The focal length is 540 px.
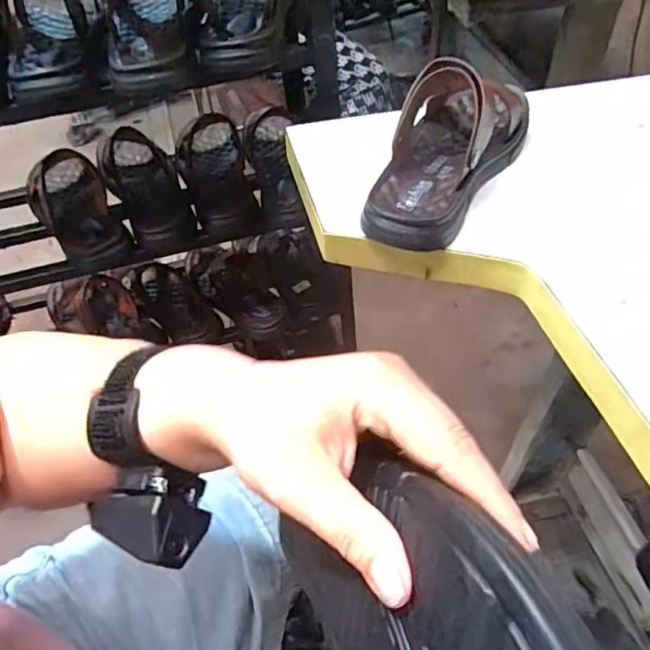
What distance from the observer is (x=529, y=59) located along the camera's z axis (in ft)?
6.15

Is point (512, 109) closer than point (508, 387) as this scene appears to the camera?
Yes

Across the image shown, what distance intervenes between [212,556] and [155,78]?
48.2 cm

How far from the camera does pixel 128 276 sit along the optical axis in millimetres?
942

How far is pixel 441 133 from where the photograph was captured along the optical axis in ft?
1.86

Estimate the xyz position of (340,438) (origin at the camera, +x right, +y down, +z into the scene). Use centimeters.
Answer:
(0.6, 4.5, 21.2)

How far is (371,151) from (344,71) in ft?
2.20

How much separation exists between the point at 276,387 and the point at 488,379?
1179 millimetres

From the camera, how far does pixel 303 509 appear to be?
7.98 inches

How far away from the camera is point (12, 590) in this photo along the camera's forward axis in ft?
1.47

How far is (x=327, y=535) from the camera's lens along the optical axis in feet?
0.65

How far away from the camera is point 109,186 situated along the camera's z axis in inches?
32.36

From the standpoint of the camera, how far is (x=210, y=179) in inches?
33.02

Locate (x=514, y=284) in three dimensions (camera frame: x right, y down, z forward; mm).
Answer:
(163, -35, 461)

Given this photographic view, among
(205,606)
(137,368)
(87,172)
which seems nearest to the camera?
(137,368)

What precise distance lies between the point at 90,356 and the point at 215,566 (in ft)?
0.96

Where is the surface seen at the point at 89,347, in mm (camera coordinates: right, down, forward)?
(-148, 14, 337)

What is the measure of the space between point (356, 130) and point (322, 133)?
0.137 ft

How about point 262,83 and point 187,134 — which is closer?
point 187,134

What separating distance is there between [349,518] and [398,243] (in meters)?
0.31

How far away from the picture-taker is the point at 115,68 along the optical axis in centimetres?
54.4

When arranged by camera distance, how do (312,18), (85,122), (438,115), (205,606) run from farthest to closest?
(85,122)
(312,18)
(438,115)
(205,606)

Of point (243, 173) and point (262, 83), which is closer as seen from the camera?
point (243, 173)
